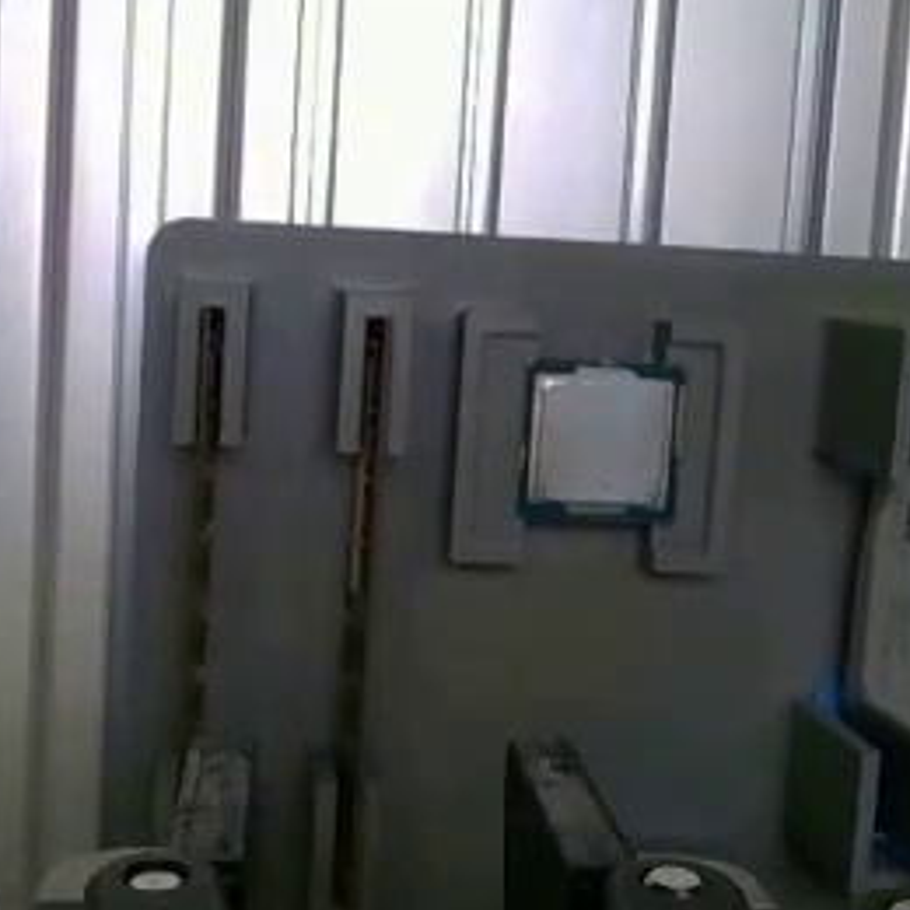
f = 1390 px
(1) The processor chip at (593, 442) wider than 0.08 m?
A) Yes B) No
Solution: B
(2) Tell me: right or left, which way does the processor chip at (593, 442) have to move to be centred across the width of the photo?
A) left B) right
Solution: A
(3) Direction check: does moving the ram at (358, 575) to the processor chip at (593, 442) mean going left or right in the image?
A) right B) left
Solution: A
